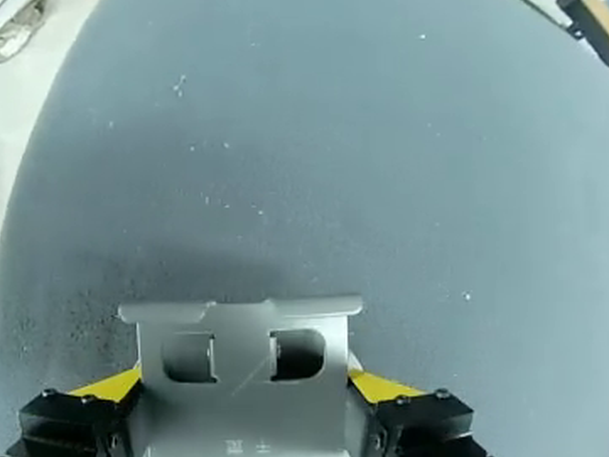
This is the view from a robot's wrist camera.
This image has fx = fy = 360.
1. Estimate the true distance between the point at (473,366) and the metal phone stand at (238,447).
It comes to 12.1 cm.
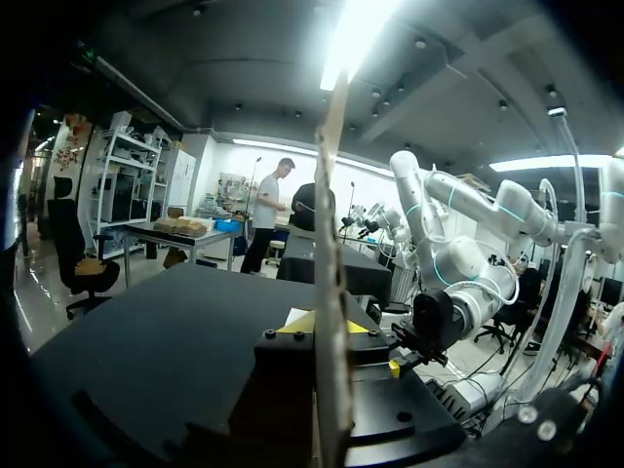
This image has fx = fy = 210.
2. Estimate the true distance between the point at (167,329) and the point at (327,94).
It comes to 398.9 cm.
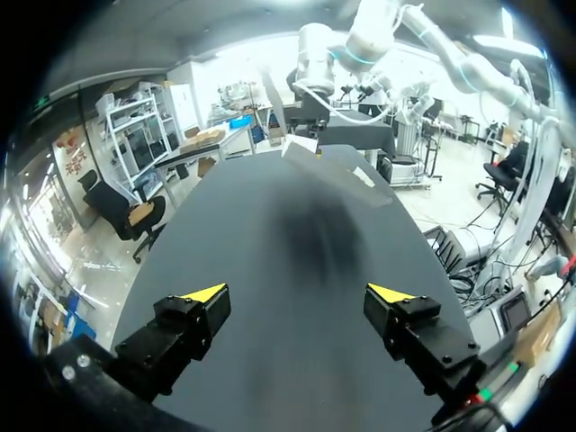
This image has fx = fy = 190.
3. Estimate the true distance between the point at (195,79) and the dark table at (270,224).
It comes to 474.5 cm.
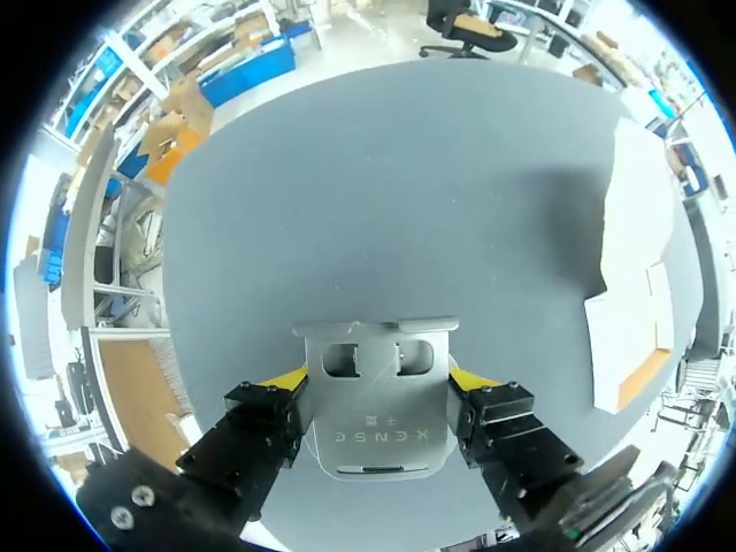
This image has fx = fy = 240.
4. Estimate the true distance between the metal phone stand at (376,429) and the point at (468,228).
It comes to 20.1 cm.
